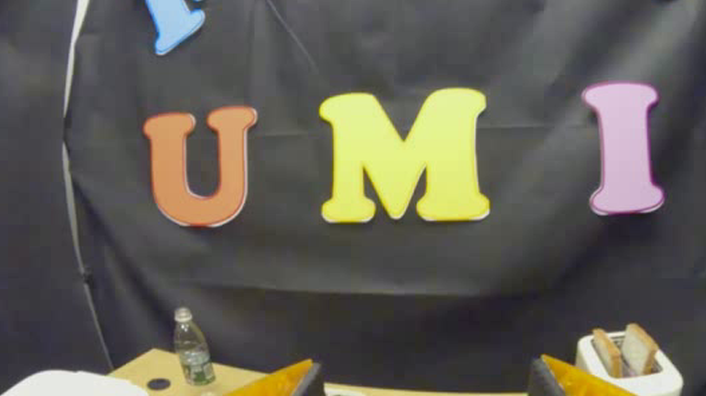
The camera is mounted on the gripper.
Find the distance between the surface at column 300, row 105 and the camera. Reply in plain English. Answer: Relative to the camera, the surface at column 300, row 105 sits at a depth of 94.5 cm.
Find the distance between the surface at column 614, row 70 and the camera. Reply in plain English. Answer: Relative to the camera, the surface at column 614, row 70 sits at a depth of 77.4 cm.
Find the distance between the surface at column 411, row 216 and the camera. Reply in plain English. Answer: Relative to the camera, the surface at column 411, row 216 sits at a depth of 89.8 cm.
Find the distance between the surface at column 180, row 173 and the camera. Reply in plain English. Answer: Relative to the camera, the surface at column 180, row 173 sits at a depth of 99.7 cm.
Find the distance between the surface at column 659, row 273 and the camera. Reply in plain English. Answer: Relative to the camera, the surface at column 659, row 273 sits at a depth of 73.9 cm.
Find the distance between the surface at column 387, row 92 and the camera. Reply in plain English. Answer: Relative to the camera, the surface at column 387, row 92 sits at a depth of 90.7 cm.
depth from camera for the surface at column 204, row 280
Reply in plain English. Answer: The estimated depth of the surface at column 204, row 280 from the camera is 99.8 cm.
